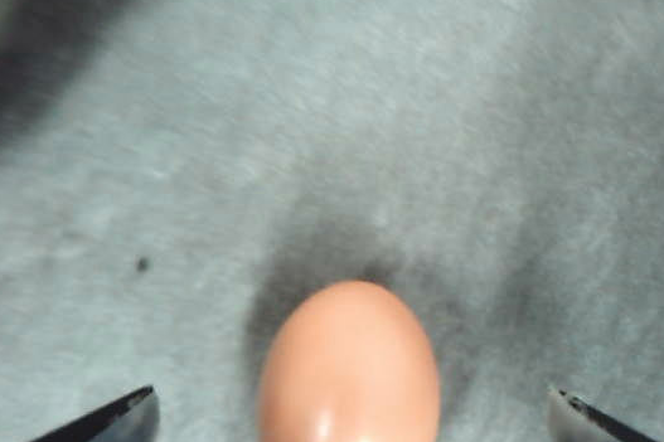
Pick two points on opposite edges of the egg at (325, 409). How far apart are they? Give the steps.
Physical size ≈ 4.2 cm
Endpoints: (258, 409), (440, 409)
Apparent size = 440 − 258 = 182 px
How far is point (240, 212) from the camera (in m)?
0.160
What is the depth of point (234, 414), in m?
0.158
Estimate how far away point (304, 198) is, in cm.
15.9
